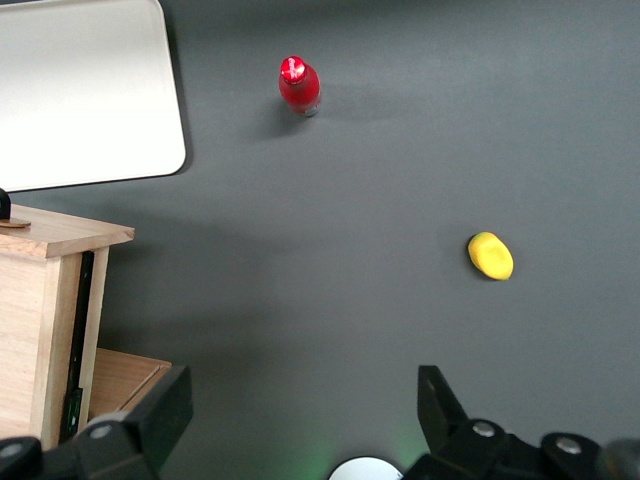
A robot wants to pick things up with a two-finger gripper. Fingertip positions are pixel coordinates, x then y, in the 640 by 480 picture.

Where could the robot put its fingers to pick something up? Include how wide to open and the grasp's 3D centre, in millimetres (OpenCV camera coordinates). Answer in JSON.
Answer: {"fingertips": [[265, 80], [326, 84]], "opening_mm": 70, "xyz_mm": [-32, -181, 439]}

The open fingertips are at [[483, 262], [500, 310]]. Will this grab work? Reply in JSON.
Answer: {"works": false, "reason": "finger_hits_object"}

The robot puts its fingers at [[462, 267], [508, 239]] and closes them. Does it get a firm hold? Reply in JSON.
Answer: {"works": true}

